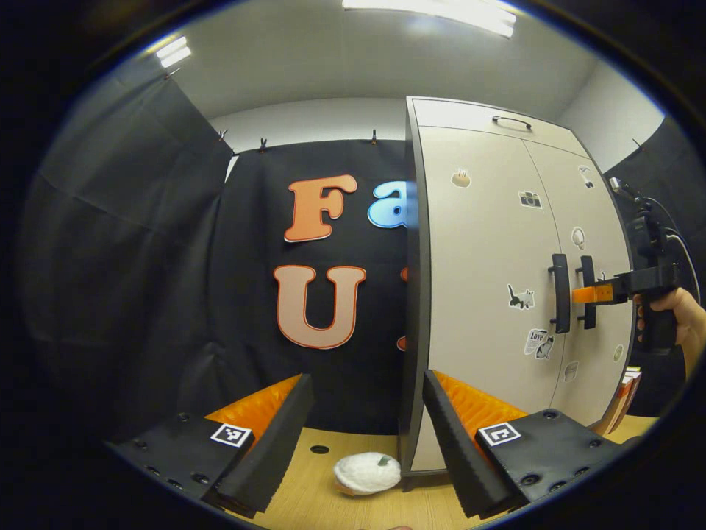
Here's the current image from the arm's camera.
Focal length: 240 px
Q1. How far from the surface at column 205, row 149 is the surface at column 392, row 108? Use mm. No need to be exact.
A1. 1680

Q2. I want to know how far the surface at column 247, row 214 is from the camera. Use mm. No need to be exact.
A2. 814

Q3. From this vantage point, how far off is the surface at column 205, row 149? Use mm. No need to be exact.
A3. 669

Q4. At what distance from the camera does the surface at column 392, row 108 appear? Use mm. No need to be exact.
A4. 1619

